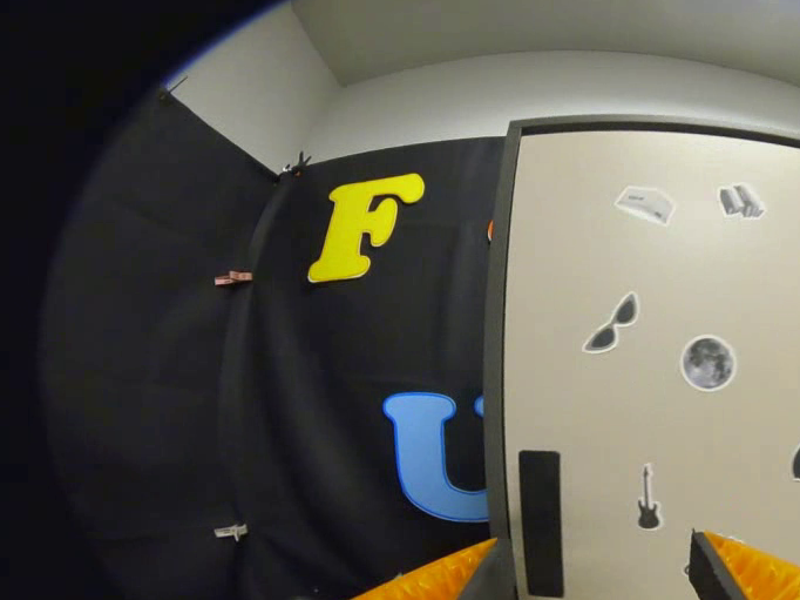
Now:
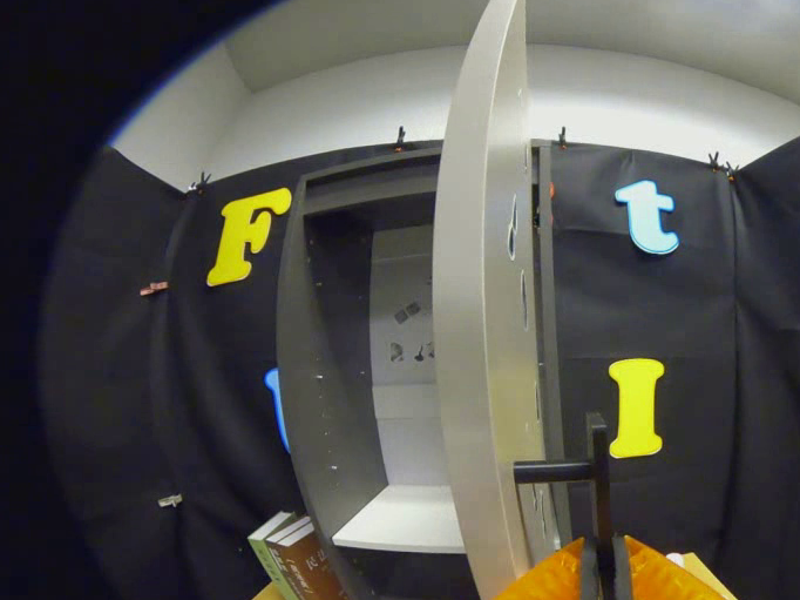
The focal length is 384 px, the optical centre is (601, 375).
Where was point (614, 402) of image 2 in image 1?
out of view
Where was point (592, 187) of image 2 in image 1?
hidden
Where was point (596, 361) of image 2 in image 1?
hidden
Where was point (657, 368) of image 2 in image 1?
out of view
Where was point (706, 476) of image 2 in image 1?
out of view
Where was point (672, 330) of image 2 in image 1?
out of view
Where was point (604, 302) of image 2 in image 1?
hidden
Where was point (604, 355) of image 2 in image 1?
hidden
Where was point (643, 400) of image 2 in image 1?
out of view
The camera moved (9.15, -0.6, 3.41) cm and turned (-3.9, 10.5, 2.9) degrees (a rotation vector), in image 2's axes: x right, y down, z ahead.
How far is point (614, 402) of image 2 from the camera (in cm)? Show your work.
Match in image 1: out of view, so can't triangulate
Estimated depth ≈ 42.2 cm
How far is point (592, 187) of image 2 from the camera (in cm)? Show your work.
Match in image 1: hidden, so can't triangulate
Estimated depth ≈ 40.0 cm
